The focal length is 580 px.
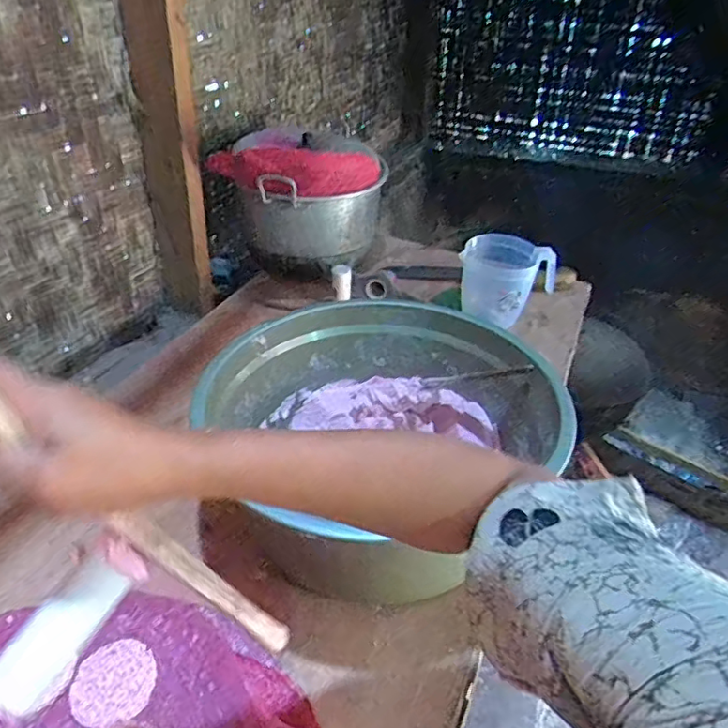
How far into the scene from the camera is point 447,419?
2.615 feet

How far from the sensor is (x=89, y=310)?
1.064 meters

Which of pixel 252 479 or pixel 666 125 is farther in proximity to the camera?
pixel 666 125

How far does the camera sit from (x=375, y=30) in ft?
5.493

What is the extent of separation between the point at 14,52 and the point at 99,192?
9.69 inches

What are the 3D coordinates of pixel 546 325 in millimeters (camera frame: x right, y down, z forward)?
(337, -72, 1067)

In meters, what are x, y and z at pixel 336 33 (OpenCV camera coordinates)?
(-0.071, -0.853, 1.488)

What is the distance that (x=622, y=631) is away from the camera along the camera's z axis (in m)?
0.262

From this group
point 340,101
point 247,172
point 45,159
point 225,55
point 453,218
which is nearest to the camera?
point 45,159

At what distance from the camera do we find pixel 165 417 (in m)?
0.871

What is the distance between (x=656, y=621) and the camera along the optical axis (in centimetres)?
25.5

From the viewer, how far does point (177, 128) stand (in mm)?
992

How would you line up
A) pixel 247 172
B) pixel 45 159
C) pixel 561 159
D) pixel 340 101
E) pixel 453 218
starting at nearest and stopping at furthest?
pixel 45 159
pixel 247 172
pixel 340 101
pixel 561 159
pixel 453 218

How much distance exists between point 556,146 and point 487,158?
0.256 metres

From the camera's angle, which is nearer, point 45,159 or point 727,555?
point 45,159

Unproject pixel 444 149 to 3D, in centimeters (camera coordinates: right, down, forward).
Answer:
(29.2, -78.0, 210.1)

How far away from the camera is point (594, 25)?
66.85 inches

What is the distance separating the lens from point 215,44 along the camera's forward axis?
111.8 cm

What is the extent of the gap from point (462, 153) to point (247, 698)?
2.015 meters

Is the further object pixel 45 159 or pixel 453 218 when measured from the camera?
pixel 453 218

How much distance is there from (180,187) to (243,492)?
86.7 centimetres

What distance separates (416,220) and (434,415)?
4.835 ft

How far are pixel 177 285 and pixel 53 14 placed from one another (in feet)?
1.684
